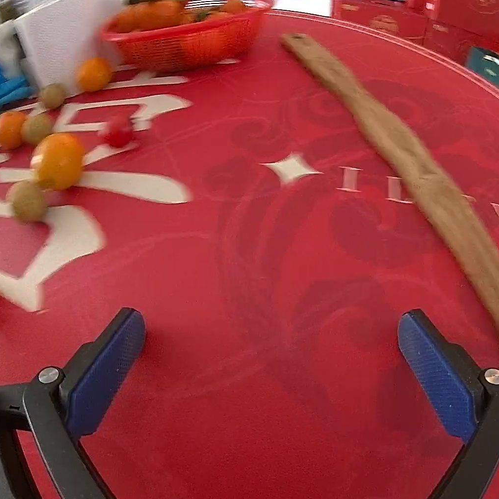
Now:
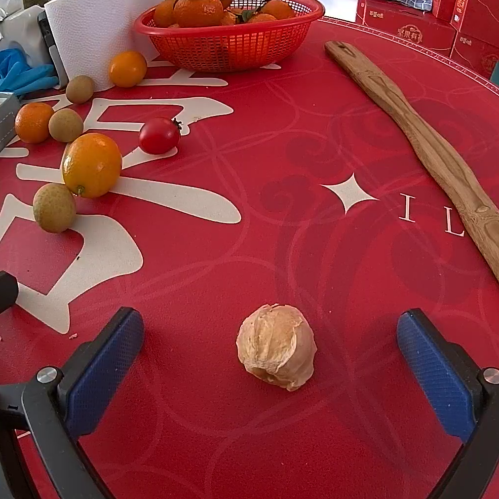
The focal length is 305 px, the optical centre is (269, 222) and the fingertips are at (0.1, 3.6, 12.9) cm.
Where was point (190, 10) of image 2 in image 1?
[149, 14]
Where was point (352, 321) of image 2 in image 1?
[287, 285]
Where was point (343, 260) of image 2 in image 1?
[280, 229]
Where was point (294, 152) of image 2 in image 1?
[238, 136]
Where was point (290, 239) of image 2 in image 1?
[230, 213]
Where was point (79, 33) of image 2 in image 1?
[48, 44]
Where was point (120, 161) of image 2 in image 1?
[84, 157]
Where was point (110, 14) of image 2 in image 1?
[76, 25]
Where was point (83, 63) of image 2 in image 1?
[53, 72]
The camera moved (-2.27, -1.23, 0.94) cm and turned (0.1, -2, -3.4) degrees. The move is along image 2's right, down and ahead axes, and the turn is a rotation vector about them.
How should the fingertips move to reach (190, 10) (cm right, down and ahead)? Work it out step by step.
In image 1: (149, 14)
Lens distortion: too large to triangulate
Depth by eye: about 19.0 cm
Right of the camera: about -6.1 cm
Down from the camera: about -16.6 cm
Offset = (right, down, depth) - fingertips = (-6.1, -16.6, 19.0) - (0.1, 3.6, 12.9) = (-6.2, -20.2, 6.1) cm
Between the fingers? no
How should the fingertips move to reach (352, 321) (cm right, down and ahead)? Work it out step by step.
In image 1: (287, 285)
Lens distortion: too large to triangulate
Depth by eye: about 11.2 cm
Right of the camera: about 3.3 cm
Down from the camera: about 3.9 cm
Offset = (right, down, depth) - fingertips = (3.3, 3.9, 11.2) - (0.1, 3.6, 12.9) = (3.2, 0.3, -1.7) cm
Between the fingers? maybe
